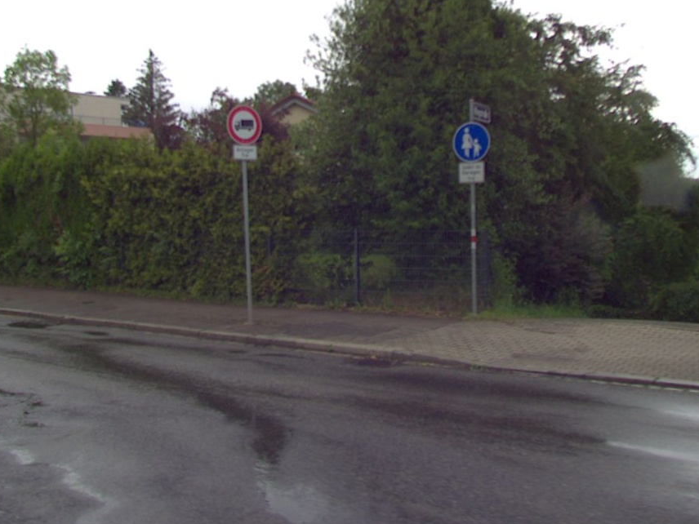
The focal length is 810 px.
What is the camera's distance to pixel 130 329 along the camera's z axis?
13.1m

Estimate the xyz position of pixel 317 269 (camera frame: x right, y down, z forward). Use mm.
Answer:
(-582, 134, 14467)

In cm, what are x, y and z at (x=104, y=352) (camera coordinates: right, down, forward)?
(-544, 195, 1798)

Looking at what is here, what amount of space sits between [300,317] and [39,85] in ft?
126

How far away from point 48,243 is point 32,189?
1327mm

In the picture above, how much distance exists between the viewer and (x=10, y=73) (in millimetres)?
42040

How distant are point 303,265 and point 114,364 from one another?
5738 mm

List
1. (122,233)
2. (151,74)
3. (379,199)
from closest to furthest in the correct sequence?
(379,199) < (122,233) < (151,74)

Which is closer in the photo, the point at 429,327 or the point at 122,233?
the point at 429,327

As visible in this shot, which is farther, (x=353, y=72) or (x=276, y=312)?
(x=353, y=72)

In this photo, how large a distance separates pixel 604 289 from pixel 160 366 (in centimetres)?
956

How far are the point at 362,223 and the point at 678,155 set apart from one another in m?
16.5

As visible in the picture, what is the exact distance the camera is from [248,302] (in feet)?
49.0

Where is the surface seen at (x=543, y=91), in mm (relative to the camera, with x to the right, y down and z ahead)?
(3909, -3345, 16496)

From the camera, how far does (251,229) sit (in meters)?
14.9

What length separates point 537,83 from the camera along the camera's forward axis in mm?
15168

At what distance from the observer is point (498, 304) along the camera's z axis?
13258 mm

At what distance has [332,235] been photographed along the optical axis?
51.4 feet

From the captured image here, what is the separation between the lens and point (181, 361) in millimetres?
15994

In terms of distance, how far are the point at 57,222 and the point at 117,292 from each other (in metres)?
2.90

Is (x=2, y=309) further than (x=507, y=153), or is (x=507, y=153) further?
(x=2, y=309)

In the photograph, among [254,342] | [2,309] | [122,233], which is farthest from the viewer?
[122,233]

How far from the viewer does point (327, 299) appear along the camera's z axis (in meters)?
14.6
